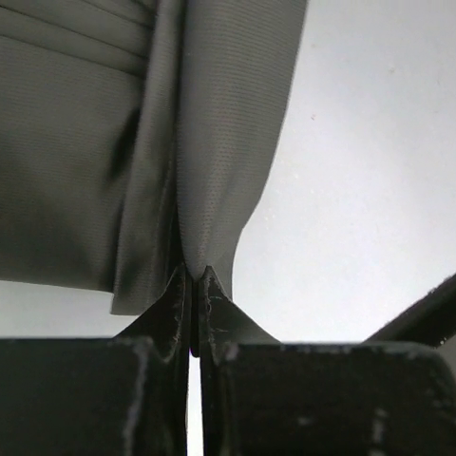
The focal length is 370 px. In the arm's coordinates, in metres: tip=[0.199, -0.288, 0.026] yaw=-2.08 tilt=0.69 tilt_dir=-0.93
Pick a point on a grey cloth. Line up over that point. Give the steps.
Grey cloth: pixel (39, 152)
Going straight down, the gripper lands at: (184, 262)
Offset right in the picture ≈ -0.054 m
Offset up in the picture ≈ 0.049 m
Picture right, in the arm's axes = (cos(yaw), sin(yaw)) = (cos(-2.08), sin(-2.08)) = (-0.487, -0.873)
Picture up, in the arm's axes = (-sin(yaw), cos(yaw)) = (0.873, -0.487)
Move = offset right × picture right + offset up × picture up = -0.054 × (-0.487, -0.873) + 0.049 × (0.873, -0.487) = (0.069, 0.023) m
Goal = tip + move = (0.199, -0.288) + (0.069, 0.023) = (0.268, -0.265) m
Length of the move = √(0.069² + 0.023²) = 0.073 m
Lined up before the move (within 0.02 m)? 0.073 ≥ 0.02, so no
